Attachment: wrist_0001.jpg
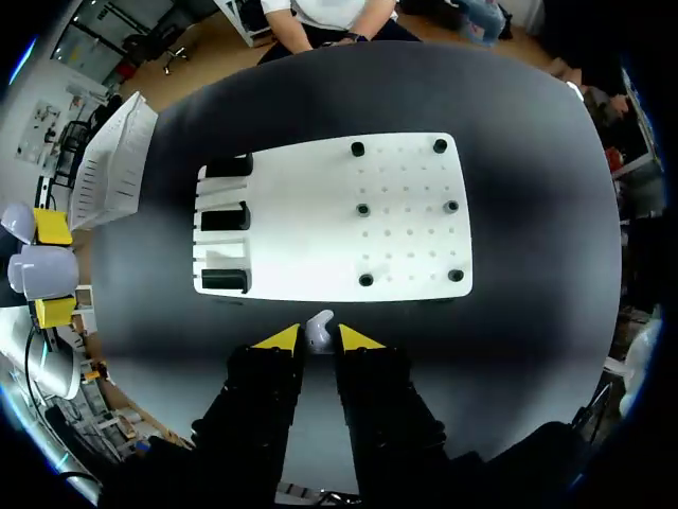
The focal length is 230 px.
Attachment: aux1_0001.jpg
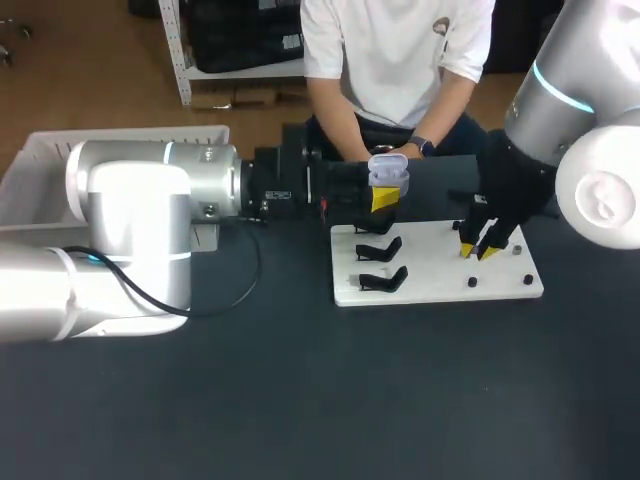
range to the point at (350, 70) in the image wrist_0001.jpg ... 21.5 cm.
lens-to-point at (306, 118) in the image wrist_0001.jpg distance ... 22.2 cm.
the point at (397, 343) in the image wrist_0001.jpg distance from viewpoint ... 19.0 cm.
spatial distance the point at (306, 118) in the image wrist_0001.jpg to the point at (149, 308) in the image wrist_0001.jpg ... 35.8 cm.
